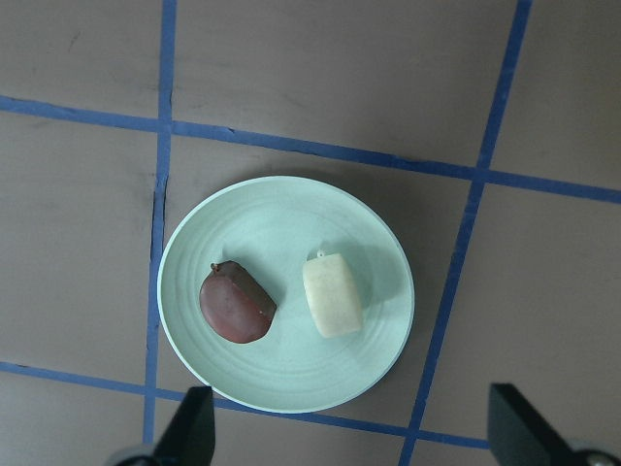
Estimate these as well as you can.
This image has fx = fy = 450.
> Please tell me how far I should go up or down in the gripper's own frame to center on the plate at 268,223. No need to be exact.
The up/down move of the end effector in its own frame that lines it up with the plate at 268,223 is 5 centimetres up.
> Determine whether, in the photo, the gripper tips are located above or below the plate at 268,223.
In the photo, the gripper tips are below the plate at 268,223.
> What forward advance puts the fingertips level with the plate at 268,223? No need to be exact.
Along where the gripper points, the separation between its tips and the plate at 268,223 is 20 centimetres.
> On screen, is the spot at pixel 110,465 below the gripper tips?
Yes.
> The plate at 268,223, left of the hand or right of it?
For alignment with the plate at 268,223, the direction of travel is left.
